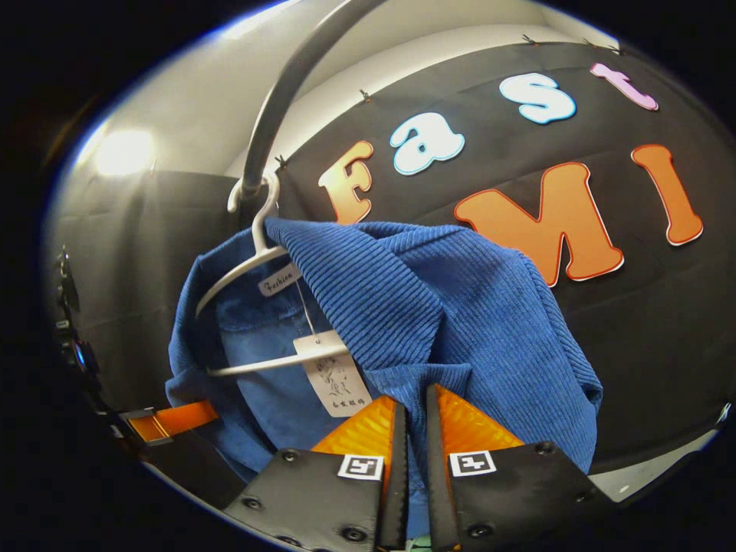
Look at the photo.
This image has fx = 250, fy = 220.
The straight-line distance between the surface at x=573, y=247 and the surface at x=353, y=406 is 23 in.
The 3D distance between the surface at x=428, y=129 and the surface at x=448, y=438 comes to 31 in.
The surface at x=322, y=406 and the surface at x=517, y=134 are 30 in apart.
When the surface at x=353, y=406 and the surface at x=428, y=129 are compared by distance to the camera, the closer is the surface at x=353, y=406.
